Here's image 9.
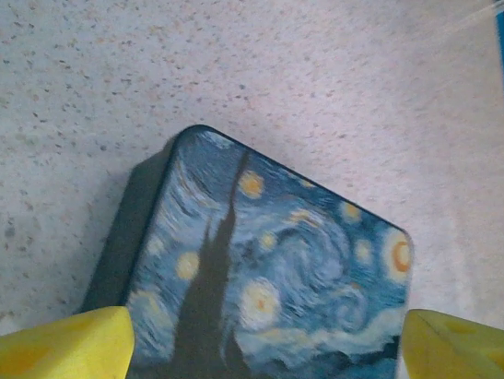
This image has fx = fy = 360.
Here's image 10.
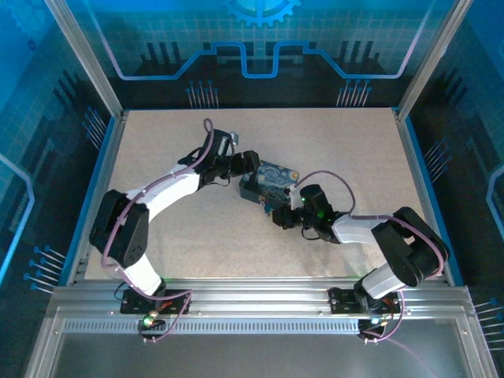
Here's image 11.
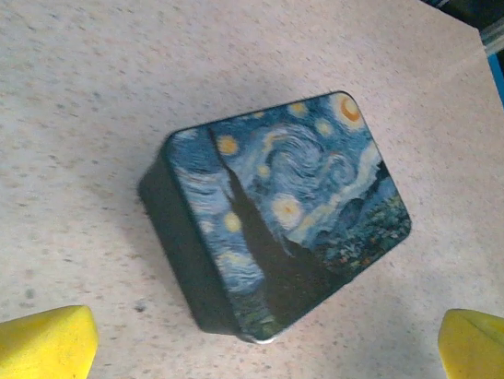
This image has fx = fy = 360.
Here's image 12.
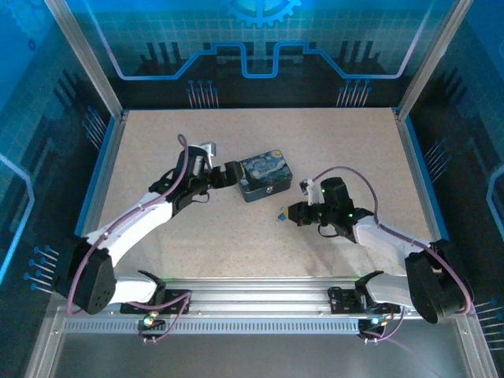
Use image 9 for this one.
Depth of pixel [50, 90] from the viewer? 19.3 cm.
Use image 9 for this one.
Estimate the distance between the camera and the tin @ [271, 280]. 16.9 cm.
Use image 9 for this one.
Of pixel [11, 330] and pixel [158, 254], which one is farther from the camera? Pixel [11, 330].
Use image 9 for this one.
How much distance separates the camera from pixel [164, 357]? 13.7 cm.
